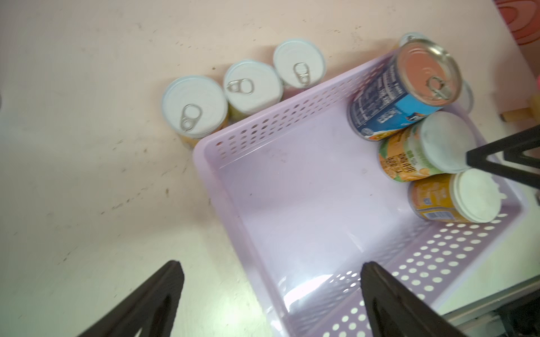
<question>I'm curious how wide the small can @ (417,84) is.
A. 8 cm B. 4 cm C. 16 cm</question>
<answer>A</answer>
<question>Compute the depth of the small can @ (417,84) in camera coordinates.
A. 12 cm B. 37 cm C. 22 cm</question>
<answer>C</answer>
